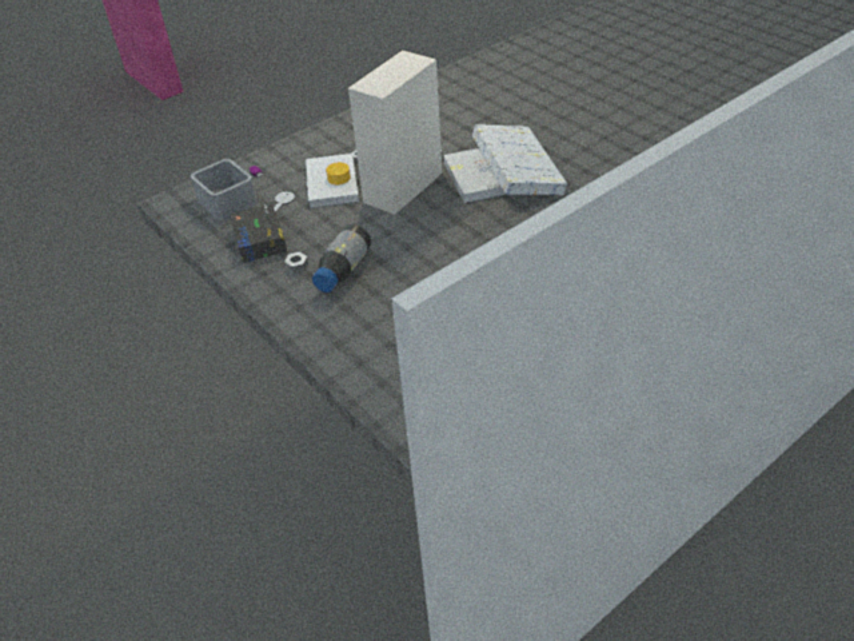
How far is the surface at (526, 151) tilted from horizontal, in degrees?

about 13 deg

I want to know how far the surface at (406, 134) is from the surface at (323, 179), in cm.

about 16.9 centimeters

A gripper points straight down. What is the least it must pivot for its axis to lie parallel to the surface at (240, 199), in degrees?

about 0 deg

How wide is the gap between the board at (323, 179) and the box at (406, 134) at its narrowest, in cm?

about 0.9 centimeters

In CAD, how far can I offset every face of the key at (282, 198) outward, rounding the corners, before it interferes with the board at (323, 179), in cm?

about 2.2 centimeters

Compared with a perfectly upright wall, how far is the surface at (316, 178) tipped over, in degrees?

about 90 deg

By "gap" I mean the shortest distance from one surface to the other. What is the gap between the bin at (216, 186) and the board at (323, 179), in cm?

about 7.7 centimeters

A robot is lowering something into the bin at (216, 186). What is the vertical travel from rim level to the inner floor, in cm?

about 4.1 centimeters

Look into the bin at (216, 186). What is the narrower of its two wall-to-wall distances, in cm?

about 5.9 centimeters

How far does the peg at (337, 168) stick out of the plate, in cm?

about 1.8 centimeters

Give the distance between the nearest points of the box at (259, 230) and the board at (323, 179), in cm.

about 5.3 centimeters

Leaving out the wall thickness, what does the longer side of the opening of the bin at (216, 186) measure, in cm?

about 6.8 centimeters

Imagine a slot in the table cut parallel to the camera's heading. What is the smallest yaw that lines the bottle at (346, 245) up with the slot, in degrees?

about 26 deg

